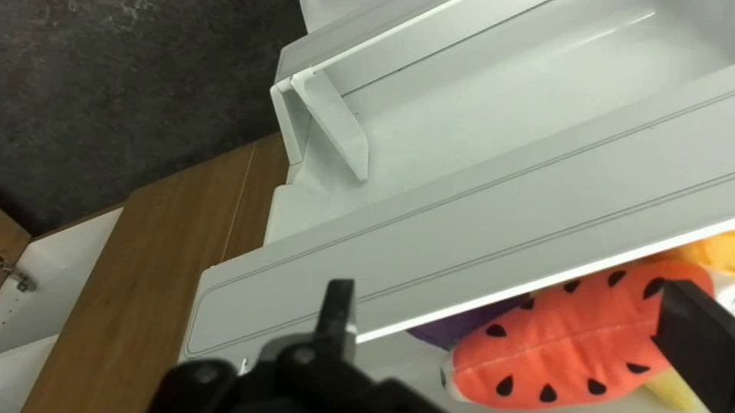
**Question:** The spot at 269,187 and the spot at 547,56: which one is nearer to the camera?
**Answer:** the spot at 547,56

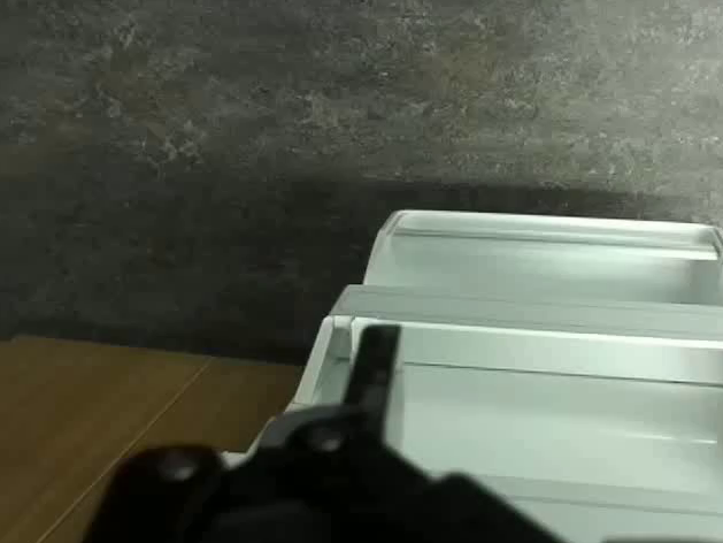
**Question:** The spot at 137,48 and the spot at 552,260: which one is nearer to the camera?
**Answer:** the spot at 552,260

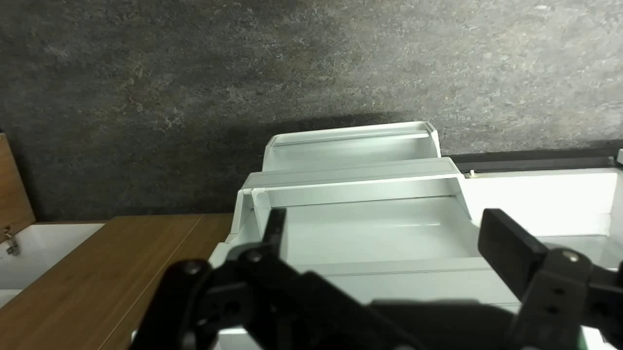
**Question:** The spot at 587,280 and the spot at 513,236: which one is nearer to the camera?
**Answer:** the spot at 587,280

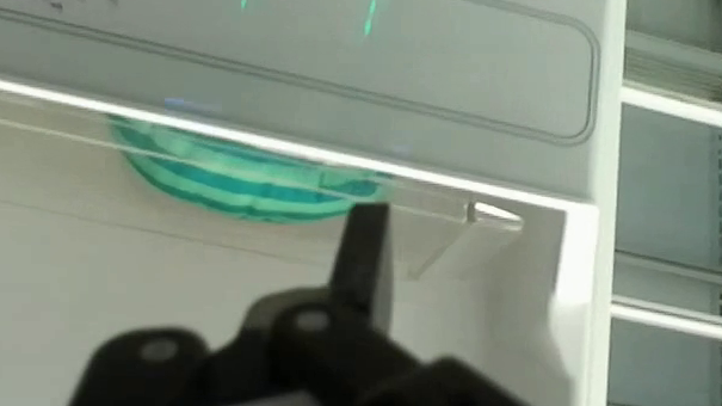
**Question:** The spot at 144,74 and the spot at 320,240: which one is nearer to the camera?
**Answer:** the spot at 144,74

